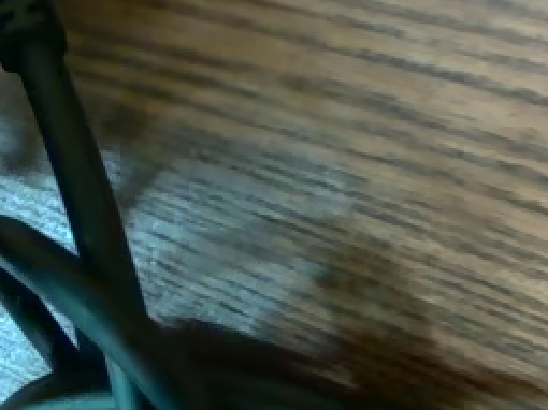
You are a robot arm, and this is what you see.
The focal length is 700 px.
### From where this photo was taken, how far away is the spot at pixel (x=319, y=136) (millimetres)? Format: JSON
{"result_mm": 91}

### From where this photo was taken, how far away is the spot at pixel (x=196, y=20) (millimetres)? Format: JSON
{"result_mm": 92}

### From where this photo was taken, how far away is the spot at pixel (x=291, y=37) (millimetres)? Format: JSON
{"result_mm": 88}

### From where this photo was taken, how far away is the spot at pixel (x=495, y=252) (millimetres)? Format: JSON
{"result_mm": 87}

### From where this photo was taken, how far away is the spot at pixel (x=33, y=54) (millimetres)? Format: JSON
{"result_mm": 79}

